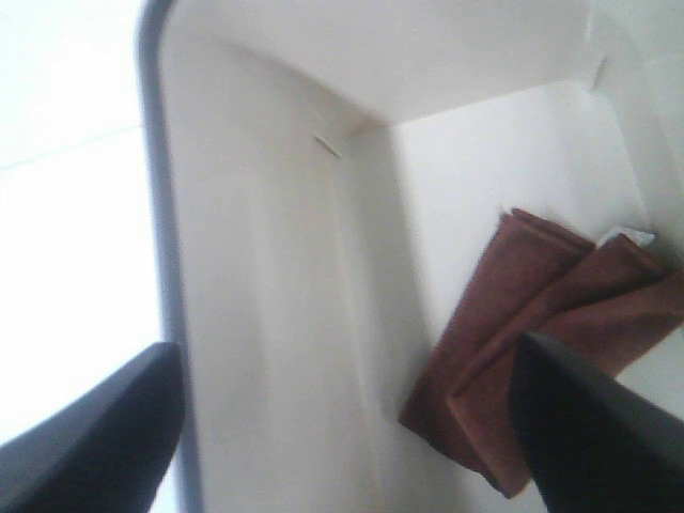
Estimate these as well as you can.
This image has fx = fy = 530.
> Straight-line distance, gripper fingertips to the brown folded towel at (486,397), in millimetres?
264 mm
